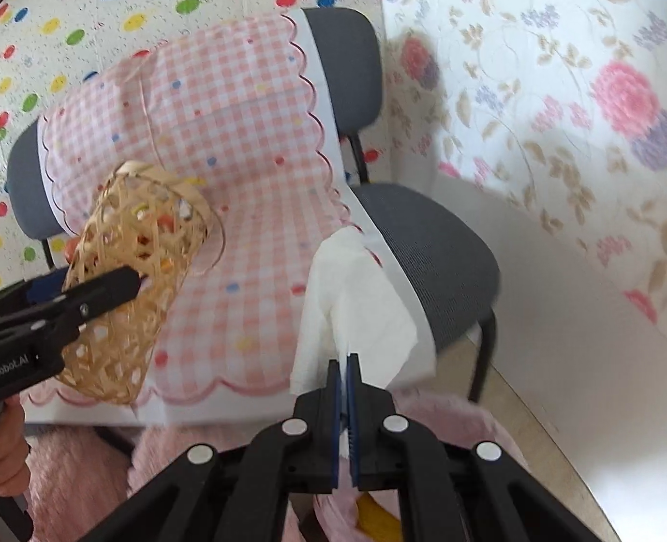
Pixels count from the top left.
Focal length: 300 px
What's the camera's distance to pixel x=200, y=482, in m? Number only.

0.052

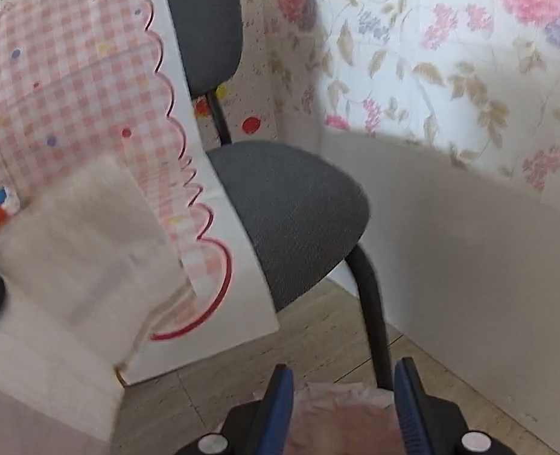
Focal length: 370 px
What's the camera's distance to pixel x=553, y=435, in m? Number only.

0.427

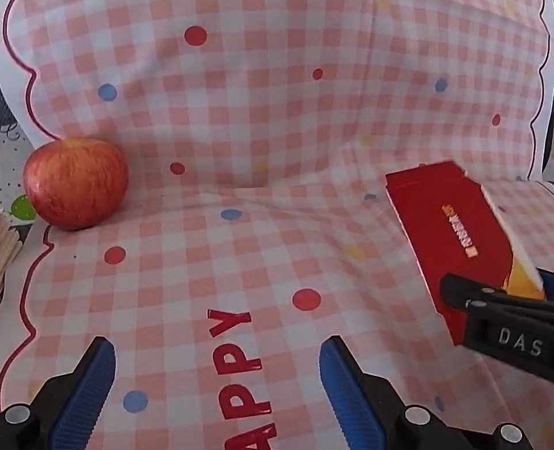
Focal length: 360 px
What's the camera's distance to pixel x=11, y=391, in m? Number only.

0.130

